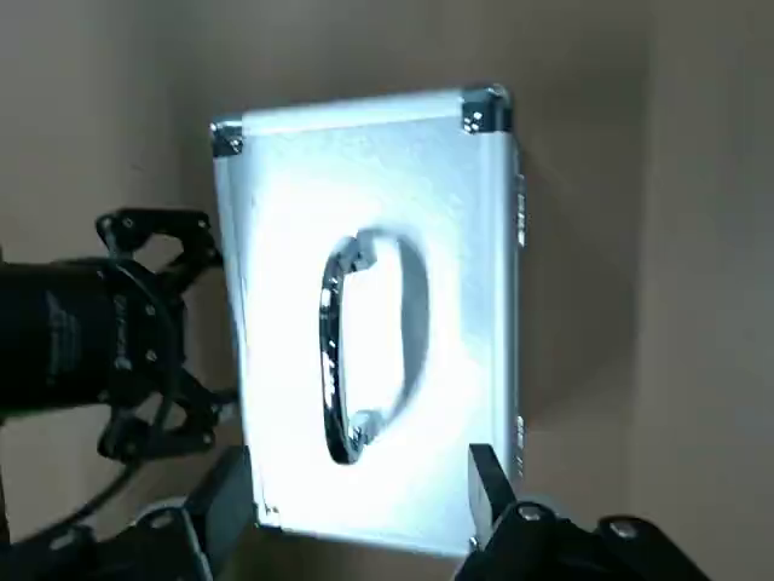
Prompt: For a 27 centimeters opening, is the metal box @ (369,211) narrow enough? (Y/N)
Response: Y.

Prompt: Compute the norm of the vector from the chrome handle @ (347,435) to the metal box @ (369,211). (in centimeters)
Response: Approx. 10.7 centimeters.

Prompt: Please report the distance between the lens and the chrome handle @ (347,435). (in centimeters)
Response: Approx. 21.4 centimeters.

